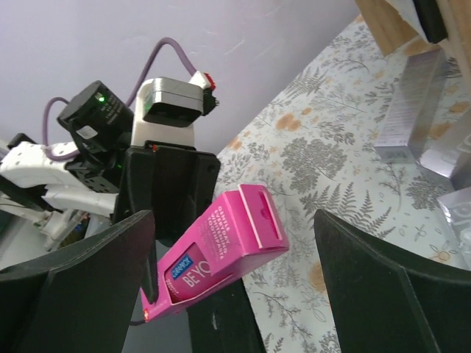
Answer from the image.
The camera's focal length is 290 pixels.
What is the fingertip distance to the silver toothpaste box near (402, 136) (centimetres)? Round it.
30 centimeters

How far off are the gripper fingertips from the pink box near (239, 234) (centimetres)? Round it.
1 centimeter

